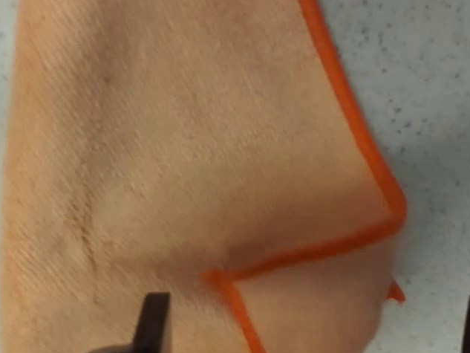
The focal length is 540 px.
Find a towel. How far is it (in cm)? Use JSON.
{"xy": [200, 186], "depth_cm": 20.4}
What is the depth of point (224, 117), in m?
0.195
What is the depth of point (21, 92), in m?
0.175
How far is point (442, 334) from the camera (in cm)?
27.9
